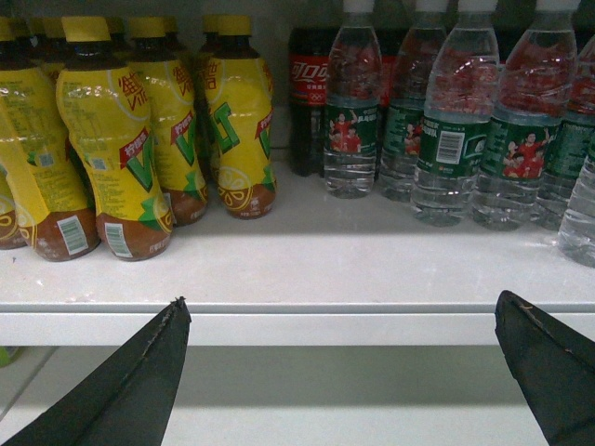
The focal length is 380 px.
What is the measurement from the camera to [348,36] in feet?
1.301

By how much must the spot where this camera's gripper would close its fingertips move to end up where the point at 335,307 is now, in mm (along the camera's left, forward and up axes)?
(-16, 212, -40)

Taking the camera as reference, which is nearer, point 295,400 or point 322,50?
point 322,50

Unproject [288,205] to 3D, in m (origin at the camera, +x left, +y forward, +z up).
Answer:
(0.021, 0.461, 0.033)

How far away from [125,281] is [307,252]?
170 mm

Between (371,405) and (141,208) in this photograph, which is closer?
(141,208)

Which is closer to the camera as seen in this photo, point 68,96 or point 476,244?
point 68,96

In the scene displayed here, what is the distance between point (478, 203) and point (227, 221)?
281mm

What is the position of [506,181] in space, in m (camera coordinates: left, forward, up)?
(-0.205, 0.380, 0.053)

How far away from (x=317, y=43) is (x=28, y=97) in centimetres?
30.0

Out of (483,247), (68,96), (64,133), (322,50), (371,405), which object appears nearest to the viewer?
(68,96)

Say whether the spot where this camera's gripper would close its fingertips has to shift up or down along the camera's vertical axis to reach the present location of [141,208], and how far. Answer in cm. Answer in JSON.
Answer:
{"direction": "up", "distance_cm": 4.4}

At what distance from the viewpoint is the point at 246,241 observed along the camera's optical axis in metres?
0.392

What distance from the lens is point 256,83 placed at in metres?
0.356

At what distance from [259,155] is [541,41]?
0.917 feet

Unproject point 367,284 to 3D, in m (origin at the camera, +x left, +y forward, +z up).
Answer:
(-0.055, 0.334, -0.046)

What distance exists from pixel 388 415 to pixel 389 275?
0.256m

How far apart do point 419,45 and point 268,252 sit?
26.7 centimetres

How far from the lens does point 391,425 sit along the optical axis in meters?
0.485

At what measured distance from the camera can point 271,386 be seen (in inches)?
20.88

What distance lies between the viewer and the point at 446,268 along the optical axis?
353 mm

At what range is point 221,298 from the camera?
0.316 meters

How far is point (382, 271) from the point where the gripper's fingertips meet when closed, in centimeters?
25.8

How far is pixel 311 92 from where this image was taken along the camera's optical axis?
0.465 metres

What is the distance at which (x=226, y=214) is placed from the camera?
442 mm

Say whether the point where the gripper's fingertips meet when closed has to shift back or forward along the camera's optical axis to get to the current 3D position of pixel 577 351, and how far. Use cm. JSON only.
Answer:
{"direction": "back", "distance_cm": 2.5}

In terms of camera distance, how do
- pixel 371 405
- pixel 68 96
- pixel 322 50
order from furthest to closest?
pixel 371 405, pixel 322 50, pixel 68 96
